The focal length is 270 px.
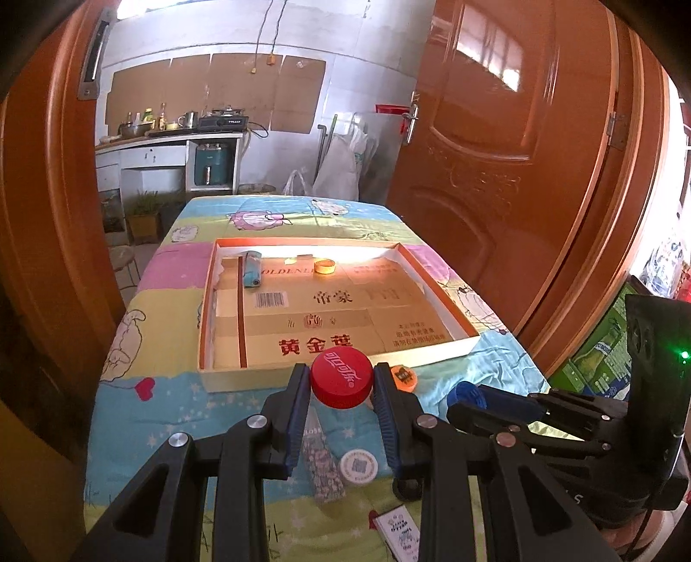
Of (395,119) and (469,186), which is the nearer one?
(469,186)

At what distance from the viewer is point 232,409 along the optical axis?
19.4cm

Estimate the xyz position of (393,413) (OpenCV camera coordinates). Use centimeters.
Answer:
(1.7, 3.8, 8.4)

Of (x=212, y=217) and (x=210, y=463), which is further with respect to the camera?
(x=212, y=217)

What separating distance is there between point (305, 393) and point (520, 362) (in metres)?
0.35

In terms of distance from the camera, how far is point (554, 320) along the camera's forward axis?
1.677 feet

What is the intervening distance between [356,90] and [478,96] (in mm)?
1551

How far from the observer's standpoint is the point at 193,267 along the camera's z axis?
331 mm

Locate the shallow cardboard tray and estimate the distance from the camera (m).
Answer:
(374, 311), 0.326 m

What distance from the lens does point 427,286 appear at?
1.239 ft

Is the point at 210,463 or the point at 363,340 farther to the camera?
the point at 363,340

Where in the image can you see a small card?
[399,529]

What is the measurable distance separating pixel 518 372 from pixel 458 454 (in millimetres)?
318

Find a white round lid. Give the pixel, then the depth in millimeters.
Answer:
[358,466], 170 millimeters

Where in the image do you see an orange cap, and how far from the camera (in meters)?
[404, 377], 0.246 meters

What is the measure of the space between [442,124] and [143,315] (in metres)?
1.02

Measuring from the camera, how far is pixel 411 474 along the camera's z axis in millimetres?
65

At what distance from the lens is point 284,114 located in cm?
164.0

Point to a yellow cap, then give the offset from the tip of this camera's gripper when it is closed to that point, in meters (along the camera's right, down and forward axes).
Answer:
[324, 266], offset (-0.026, -0.085, 0.237)

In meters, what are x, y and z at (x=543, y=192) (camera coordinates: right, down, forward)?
(0.490, -0.269, 0.472)

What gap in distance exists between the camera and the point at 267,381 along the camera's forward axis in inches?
8.34

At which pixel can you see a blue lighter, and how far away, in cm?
(251, 269), 32.3 cm

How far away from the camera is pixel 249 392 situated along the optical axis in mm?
212
